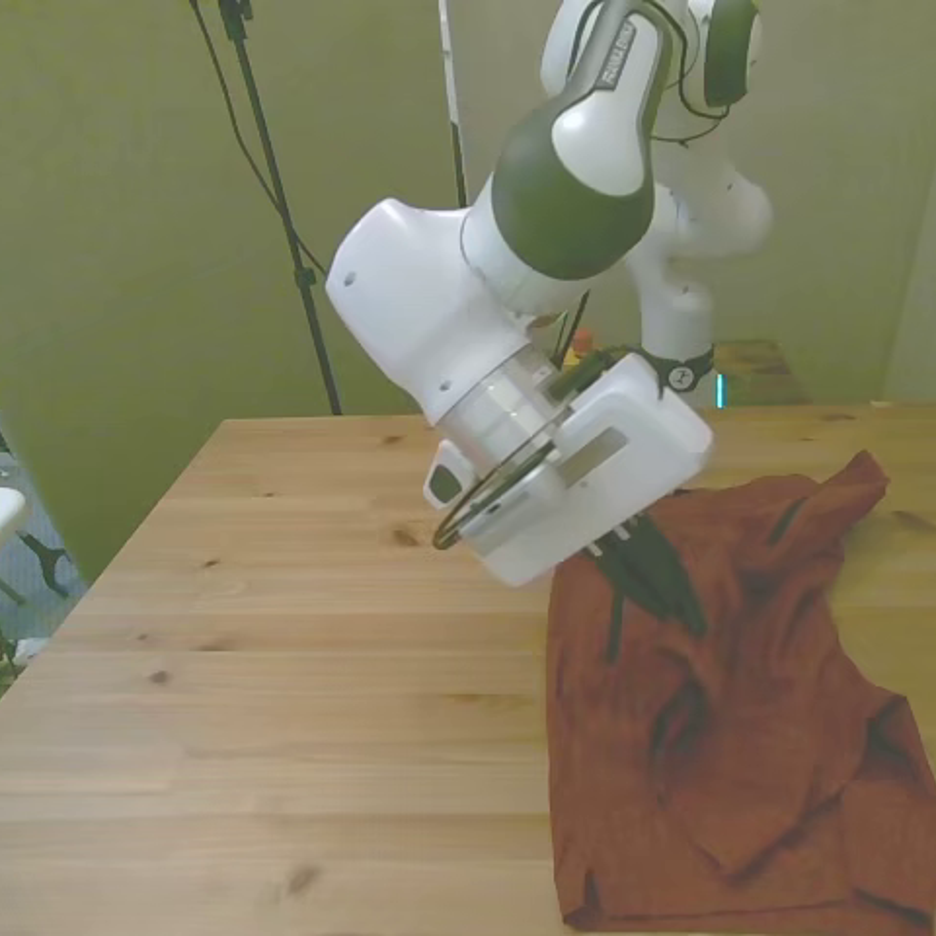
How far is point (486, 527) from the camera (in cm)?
55.3
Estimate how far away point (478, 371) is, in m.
0.469
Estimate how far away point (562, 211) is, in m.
0.436
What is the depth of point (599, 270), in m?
0.473
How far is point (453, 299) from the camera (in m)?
0.468
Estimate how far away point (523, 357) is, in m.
0.481
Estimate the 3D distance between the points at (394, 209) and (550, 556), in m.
0.249
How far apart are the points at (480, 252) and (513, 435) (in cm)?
12.3
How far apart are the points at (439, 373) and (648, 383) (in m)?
0.128
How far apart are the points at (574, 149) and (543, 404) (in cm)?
14.8
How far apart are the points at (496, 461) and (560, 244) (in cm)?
13.6
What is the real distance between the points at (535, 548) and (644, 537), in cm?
8.0
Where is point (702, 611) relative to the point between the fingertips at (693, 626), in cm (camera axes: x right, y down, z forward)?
0.6, -1.1, -0.2
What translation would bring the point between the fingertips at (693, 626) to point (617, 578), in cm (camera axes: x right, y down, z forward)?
-5.3, -3.5, -0.6
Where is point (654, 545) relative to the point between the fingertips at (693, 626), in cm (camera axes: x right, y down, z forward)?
-2.9, -5.9, -2.0
